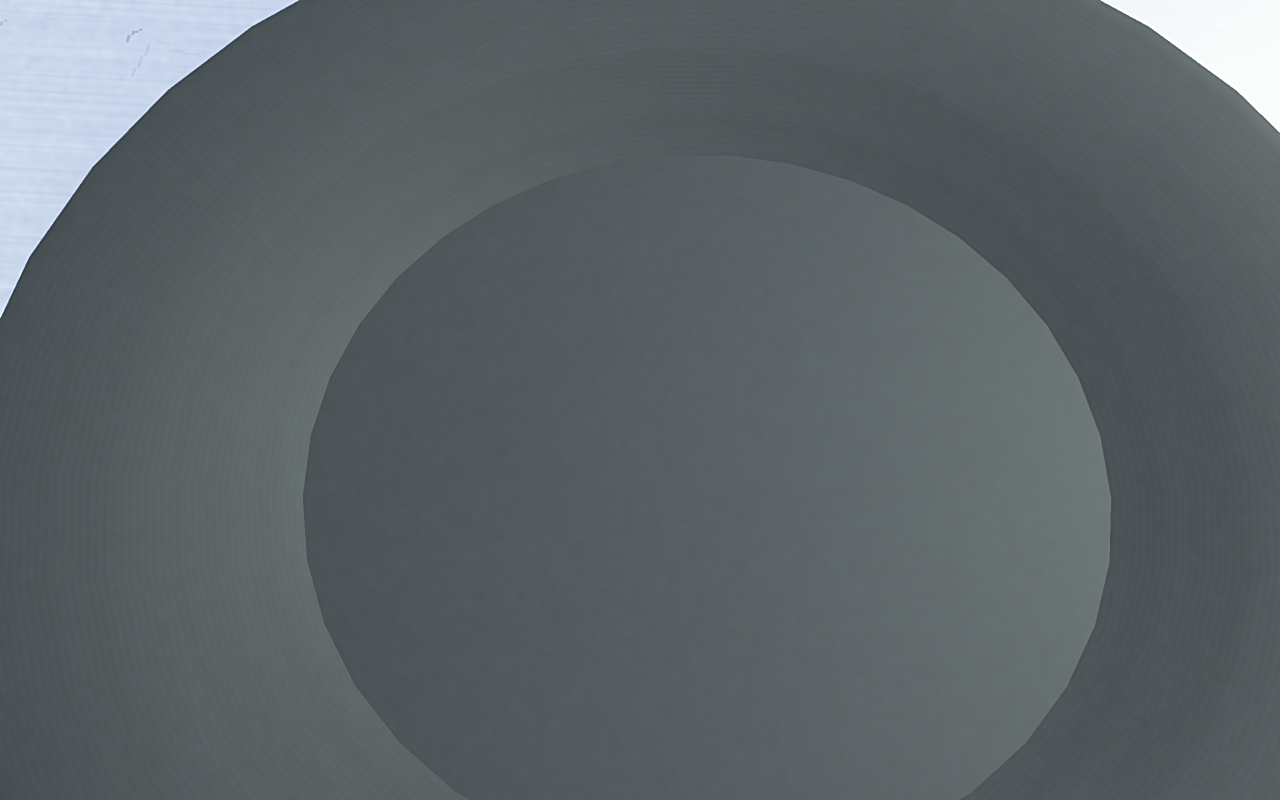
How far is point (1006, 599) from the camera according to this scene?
0.679 feet

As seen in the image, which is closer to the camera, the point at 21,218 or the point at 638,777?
the point at 638,777

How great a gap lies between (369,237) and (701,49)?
0.063 metres

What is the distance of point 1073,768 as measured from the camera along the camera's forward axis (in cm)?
19.2

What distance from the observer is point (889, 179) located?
0.243 metres

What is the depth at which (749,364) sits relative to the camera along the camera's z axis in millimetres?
226

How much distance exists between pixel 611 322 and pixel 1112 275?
7.6cm

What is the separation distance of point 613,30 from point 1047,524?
106mm

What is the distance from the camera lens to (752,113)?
0.247 meters

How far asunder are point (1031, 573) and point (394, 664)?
0.087m

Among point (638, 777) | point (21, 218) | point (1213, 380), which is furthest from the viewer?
point (21, 218)

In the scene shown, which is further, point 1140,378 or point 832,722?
point 1140,378

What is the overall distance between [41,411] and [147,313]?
21 mm

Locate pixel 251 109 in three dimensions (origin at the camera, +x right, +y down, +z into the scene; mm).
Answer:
(-60, -45, 236)

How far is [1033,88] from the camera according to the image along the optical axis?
24.1cm

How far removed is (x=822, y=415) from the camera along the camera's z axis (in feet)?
0.728

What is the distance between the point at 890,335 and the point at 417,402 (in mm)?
71

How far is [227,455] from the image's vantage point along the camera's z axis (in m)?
0.214

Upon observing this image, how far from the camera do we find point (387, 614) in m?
0.206

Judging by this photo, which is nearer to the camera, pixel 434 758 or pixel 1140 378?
pixel 434 758

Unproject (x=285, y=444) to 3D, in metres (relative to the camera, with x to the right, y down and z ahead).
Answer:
(-0.051, 0.006, 0.218)

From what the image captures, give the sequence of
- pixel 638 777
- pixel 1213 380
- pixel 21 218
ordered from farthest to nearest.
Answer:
pixel 21 218 → pixel 1213 380 → pixel 638 777

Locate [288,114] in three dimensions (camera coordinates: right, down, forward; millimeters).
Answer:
(-55, -44, 237)
